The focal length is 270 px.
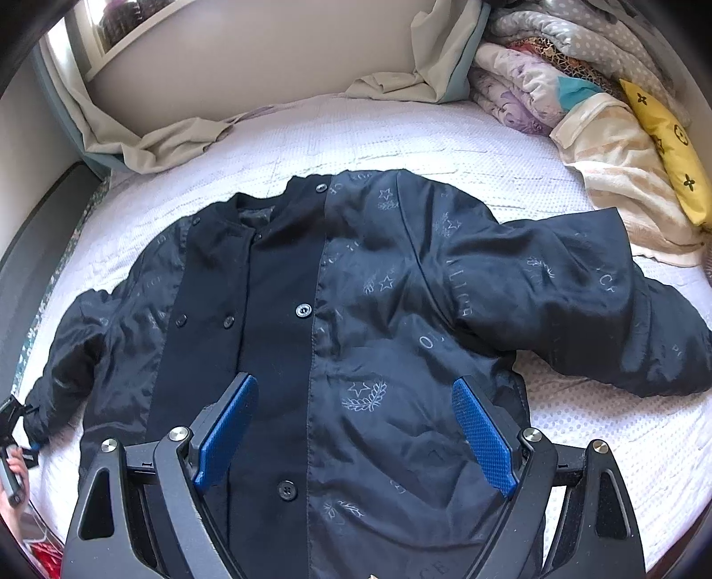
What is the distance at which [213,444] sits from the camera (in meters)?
0.069

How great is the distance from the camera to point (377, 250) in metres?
0.250

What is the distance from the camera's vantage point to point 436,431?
0.154 meters

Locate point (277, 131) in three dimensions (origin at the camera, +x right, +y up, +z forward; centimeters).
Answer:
(-17.8, 41.4, 54.4)

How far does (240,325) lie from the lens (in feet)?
0.797

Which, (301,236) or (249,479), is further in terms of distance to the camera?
(301,236)

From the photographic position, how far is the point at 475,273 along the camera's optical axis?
0.646 feet

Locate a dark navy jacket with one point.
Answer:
(356, 321)

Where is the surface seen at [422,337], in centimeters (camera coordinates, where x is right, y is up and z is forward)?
(5.1, -2.4, 19.4)

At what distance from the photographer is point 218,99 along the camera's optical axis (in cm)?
61.0

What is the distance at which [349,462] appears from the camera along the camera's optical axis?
158mm

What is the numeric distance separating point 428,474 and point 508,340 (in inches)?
4.08

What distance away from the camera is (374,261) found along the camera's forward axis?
246 mm

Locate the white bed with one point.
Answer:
[579,423]

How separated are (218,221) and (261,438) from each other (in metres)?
0.280

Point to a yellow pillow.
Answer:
(668,147)

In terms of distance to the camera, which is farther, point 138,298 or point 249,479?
point 138,298

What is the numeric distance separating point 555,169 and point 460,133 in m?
0.186

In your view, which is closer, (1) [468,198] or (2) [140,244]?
(1) [468,198]

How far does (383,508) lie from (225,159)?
664 millimetres
